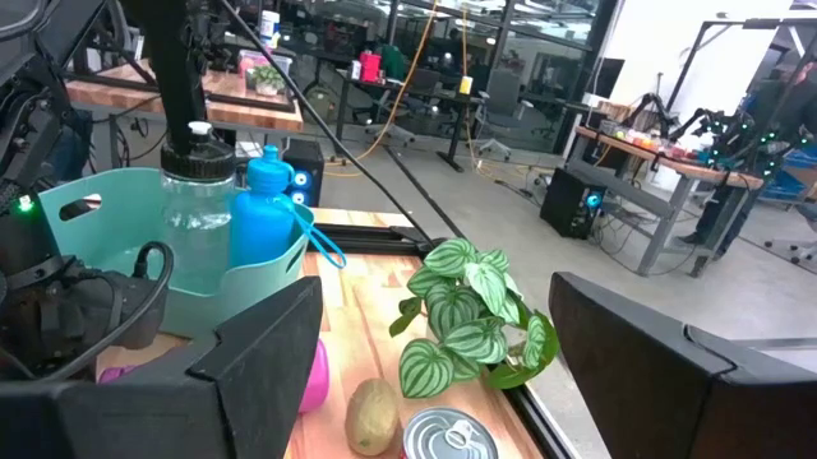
> Along the approach direction, how far must the gripper still advance to reach the blue bottle @ (262, 216) (centimetres)? Use a full sentence.
Only counting the approach direction, the blue bottle @ (262, 216) is forward of the fingertip plane by 34.4 centimetres.
> does the gripper need to shift left to line up with the blue bottle @ (262, 216)
(yes/no)
yes
> Left or right of the claw is the cap @ (271, 172)? Use a full sentence.
With the gripper as reference, the cap @ (271, 172) sits to the left.
